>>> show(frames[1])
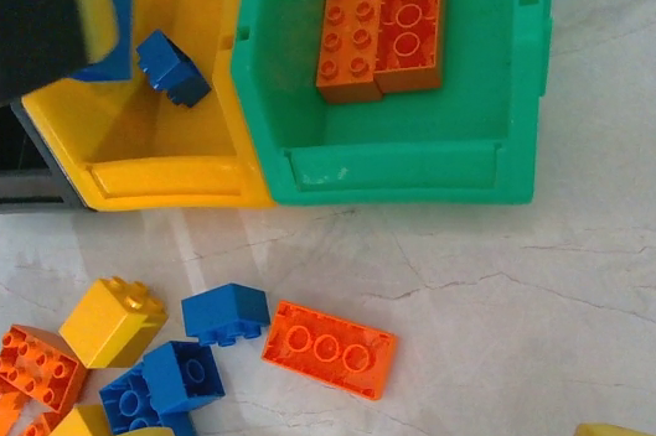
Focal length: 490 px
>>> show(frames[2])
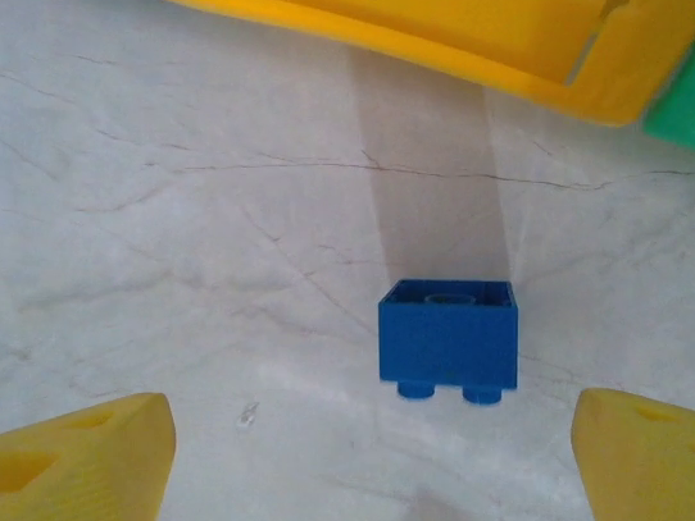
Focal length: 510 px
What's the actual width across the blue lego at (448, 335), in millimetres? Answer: 31
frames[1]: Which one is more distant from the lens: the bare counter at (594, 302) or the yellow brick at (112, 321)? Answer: yellow brick
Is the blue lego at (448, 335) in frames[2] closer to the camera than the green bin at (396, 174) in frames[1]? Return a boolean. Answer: true
